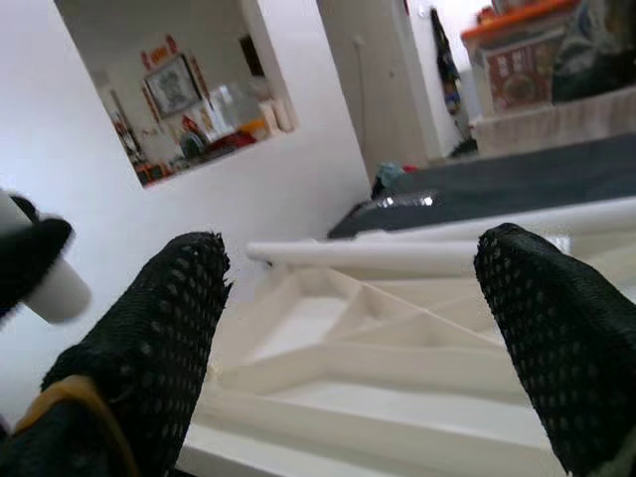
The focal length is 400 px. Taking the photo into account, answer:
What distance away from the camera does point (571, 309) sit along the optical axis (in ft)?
0.214

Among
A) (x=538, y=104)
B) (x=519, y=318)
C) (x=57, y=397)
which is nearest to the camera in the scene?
(x=57, y=397)

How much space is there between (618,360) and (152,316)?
0.230 ft

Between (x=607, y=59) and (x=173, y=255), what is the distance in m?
1.139

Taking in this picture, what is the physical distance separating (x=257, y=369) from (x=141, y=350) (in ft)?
0.958

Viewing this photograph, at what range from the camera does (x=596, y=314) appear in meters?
0.062

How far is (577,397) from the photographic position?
0.210 feet

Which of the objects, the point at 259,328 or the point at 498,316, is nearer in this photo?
the point at 498,316

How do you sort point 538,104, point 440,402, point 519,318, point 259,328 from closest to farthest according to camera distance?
point 519,318, point 440,402, point 259,328, point 538,104

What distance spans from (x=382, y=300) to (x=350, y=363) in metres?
0.091

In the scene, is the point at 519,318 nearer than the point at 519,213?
Yes

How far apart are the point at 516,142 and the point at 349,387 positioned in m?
0.953

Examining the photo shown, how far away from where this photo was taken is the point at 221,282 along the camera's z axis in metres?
0.093

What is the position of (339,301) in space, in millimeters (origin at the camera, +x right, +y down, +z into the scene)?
(24, 74, 446)

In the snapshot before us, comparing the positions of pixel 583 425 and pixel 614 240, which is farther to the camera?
pixel 614 240

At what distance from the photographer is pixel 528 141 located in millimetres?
1023

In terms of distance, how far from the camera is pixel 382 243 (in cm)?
44.5

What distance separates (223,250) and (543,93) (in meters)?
1.122

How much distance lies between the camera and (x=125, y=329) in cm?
6.2

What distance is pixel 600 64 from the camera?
907 mm

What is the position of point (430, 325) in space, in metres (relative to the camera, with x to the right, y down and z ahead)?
(0.086, 0.069, 0.309)

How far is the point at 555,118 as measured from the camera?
97.1 centimetres

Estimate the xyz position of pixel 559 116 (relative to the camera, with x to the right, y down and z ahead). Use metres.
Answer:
(0.581, -0.283, 0.963)
